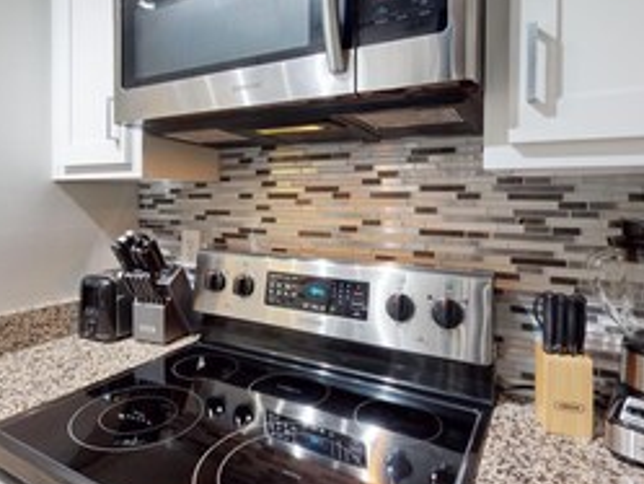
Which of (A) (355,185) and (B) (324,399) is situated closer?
(B) (324,399)

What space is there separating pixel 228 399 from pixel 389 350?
0.35 m

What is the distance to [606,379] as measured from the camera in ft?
3.54

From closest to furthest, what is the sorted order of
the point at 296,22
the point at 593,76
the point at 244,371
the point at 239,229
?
the point at 593,76, the point at 296,22, the point at 244,371, the point at 239,229

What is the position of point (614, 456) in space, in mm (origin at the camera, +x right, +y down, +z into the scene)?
(433, 319, 849)

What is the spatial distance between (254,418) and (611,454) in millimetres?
583

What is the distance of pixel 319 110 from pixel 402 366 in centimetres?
56

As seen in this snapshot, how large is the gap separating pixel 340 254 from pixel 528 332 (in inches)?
17.7

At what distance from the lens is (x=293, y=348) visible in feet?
4.01

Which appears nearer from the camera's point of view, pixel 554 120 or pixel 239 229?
pixel 554 120

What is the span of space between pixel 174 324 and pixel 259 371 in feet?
1.03

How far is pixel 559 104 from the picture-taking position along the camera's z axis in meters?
0.73

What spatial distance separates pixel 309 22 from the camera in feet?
2.69

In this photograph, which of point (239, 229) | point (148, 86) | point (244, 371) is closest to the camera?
point (148, 86)

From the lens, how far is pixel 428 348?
3.48 ft

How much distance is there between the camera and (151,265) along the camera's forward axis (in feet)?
4.39

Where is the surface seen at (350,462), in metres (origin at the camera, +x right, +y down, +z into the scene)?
(0.03, 0.34, 0.84)

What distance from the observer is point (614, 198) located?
40.1 inches

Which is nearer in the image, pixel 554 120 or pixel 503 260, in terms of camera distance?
pixel 554 120

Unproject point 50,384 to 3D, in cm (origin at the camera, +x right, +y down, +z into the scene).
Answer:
(-61, 30, 107)

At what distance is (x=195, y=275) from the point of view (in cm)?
138

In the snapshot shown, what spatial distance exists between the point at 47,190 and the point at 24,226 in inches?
4.7

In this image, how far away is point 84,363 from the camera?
1.19 meters
